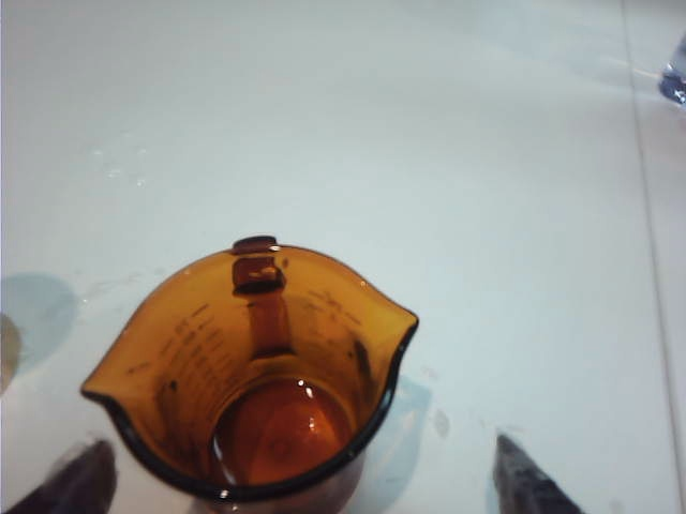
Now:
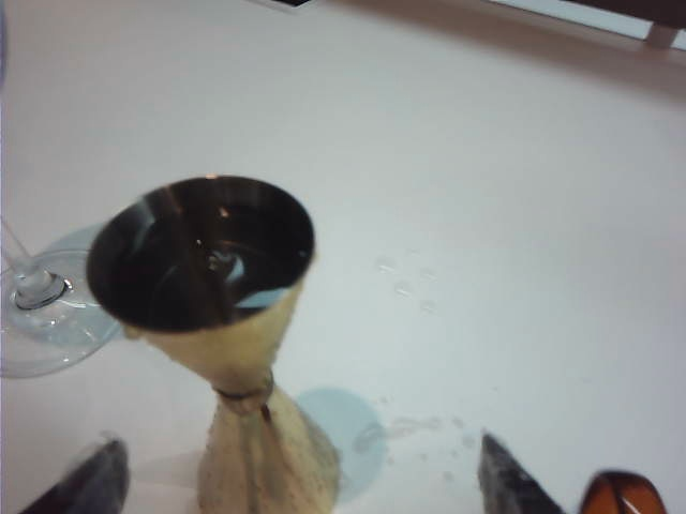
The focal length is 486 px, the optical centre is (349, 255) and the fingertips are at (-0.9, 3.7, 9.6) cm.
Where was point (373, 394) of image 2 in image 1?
[66, 270]
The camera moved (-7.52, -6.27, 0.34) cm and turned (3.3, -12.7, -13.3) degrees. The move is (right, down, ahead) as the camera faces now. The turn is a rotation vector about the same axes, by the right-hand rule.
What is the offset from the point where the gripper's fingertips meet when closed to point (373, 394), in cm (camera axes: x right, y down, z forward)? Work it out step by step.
Same point in image 1: (66, 270)
Lens distortion: small
With the camera's turn undone = (66, 270) rotated by (-3.3, 12.7, 13.3) degrees = (195, 247)
Parallax in x = 195 - 373 = -178 px
Pixels from centre = 195 - 349 = -154 px
Depth = (focal length * move right - pixels from centre * move ahead) / parallax = (486 * (-7.52) - (-154) * 0.34) / (-178) = (-3654.72 - (-52.36)) / (-178) = -3602.36 / (-178) = 20.2 cm
Right of the camera = (x - centre x) * depth / focal length = (373 - 349) * 20.2 / 486 = 1.0 cm
Down from the camera = (y - centre y) * depth / focal length = (394 - 255) * 20.2 / 486 = 5.8 cm
From the fingertips = (right, down, depth) - fingertips = (1.0, 5.8, 20.2) - (-0.9, 3.7, 9.6) = (1.9, 2.1, 10.6) cm
Would the fingertips close on that exact spot? no
